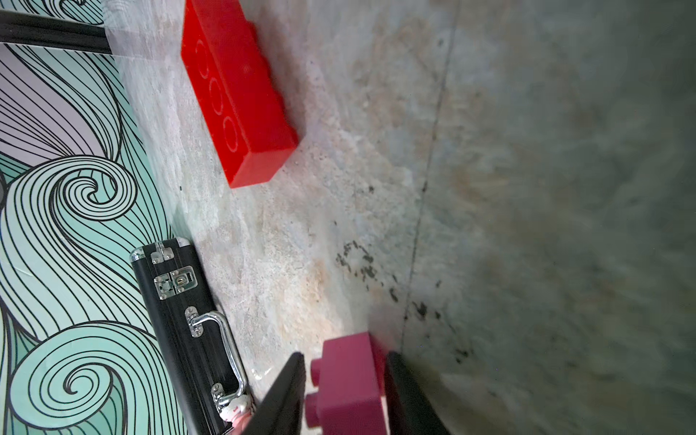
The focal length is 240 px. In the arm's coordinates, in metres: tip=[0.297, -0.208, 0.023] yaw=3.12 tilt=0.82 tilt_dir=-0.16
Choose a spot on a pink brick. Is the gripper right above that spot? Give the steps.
Pink brick: at (346, 380)
Going straight down, the gripper lands at: (343, 360)
Error right in the image ≈ 0.012 m
Error up in the image ≈ 0.009 m (measured parallel to the ground, though from here the point appears below the landing spot)
Image right, in the arm's axes = (cos(yaw), sin(yaw)) = (cos(3.12), sin(3.12)) = (-1.000, 0.022)
Image up, in the arm's axes = (-sin(yaw), cos(yaw)) = (-0.022, -1.000)
Move = error right × image right + error up × image up = 0.012 × (-1.000, 0.022) + 0.009 × (-0.022, -1.000) = (-0.012, -0.009) m
Goal = tip + move = (0.297, -0.208) + (-0.012, -0.009) = (0.285, -0.217) m
Distance to move = √((-0.012)² + (-0.009)²) = 0.015 m
Lined up (within 0.02 m)? 0.015 < 0.02, so yes
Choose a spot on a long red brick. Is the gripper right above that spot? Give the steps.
Long red brick: at (240, 94)
Going straight down, the gripper lands at: (343, 360)
Error right in the image ≈ -0.046 m
Error up in the image ≈ 0.091 m
Image right, in the arm's axes = (cos(yaw), sin(yaw)) = (cos(3.12), sin(3.12)) = (-1.000, 0.022)
Image up, in the arm's axes = (-sin(yaw), cos(yaw)) = (-0.022, -1.000)
Move = error right × image right + error up × image up = -0.046 × (-1.000, 0.022) + 0.091 × (-0.022, -1.000) = (0.044, -0.092) m
Goal = tip + move = (0.297, -0.208) + (0.044, -0.092) = (0.341, -0.300) m
Distance to move = √(0.044² + (-0.092)²) = 0.102 m
Lined up (within 0.02 m)? 0.102 ≥ 0.02, so no
